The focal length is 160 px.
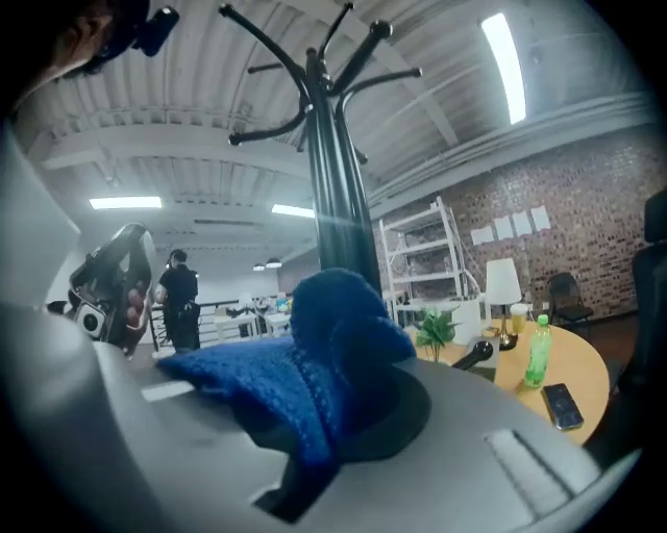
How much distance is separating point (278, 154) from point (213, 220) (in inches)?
95.04

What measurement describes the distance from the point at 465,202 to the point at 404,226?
1050 millimetres

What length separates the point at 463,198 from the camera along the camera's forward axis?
1.97 metres

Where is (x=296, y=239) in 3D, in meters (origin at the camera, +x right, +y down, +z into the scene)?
(-1.367, -0.761, 5.158)

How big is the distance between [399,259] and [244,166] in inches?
122.93

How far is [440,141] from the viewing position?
1802 millimetres

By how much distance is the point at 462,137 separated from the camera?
1590mm

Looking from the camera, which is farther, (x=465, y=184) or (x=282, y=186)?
(x=282, y=186)

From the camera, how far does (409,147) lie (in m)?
2.02

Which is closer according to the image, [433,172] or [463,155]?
[463,155]

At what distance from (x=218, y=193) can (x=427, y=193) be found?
386.4 cm

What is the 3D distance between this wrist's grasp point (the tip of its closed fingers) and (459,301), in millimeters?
860

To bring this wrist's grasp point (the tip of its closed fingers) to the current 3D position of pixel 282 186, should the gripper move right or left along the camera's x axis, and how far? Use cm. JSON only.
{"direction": "left", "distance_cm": 103.5}

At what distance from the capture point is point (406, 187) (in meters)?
2.58

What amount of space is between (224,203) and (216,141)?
6.472 feet

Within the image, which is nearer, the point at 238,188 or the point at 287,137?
the point at 287,137

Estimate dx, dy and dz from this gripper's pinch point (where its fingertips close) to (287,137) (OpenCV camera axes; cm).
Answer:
(-64.3, -167.3, 157.0)

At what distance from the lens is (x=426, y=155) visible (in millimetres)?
2172

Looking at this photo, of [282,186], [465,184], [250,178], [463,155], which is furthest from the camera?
[282,186]

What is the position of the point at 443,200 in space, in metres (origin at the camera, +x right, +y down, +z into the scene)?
(1.761, -1.034, 2.226)

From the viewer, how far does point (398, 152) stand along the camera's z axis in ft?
7.03

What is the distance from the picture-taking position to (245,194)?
272.9cm

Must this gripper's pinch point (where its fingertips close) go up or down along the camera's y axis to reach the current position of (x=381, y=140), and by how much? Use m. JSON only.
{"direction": "up", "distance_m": 1.819}

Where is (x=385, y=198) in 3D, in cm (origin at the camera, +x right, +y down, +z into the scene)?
(97.0, -130.8, 299.6)

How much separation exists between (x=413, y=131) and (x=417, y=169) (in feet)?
1.90

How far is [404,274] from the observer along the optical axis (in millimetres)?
2824

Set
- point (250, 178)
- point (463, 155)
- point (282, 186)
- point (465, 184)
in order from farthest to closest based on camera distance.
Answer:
point (282, 186) → point (250, 178) → point (465, 184) → point (463, 155)
